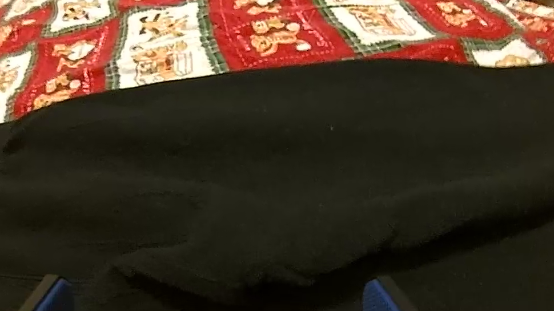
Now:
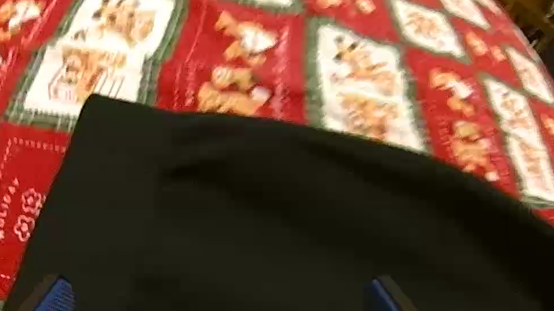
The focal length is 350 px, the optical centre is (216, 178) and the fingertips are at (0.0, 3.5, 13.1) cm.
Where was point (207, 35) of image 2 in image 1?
[49, 64]
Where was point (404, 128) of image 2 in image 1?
[192, 52]
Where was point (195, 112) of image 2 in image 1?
[27, 112]
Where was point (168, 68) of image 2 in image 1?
[21, 95]
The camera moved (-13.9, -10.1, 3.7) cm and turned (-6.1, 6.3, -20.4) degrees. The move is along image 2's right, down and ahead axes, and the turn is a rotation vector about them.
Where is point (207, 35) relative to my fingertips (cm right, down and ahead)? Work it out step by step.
In image 1: (49, 64)
Lens distortion: too large to triangulate
Depth by eye ~ 23.7 cm
Right of the camera ~ -0.6 cm
Down from the camera ~ -10.3 cm
From the fingertips = (right, down, depth) - fingertips = (-0.6, -10.3, 23.7) - (0.0, 3.5, 13.1) = (-0.6, -13.8, 10.6) cm
If I closed now, would that point be between the fingertips? no
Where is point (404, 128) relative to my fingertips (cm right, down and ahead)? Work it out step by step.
In image 1: (192, 52)
Lens distortion: too large to triangulate
Depth by eye ~ 22.0 cm
Right of the camera ~ 13.3 cm
Down from the camera ~ -3.6 cm
From the fingertips = (right, down, depth) - fingertips = (13.3, -3.6, 22.0) - (0.0, 3.5, 13.1) = (13.3, -7.1, 8.9) cm
If I closed now, would that point be between the fingertips? no
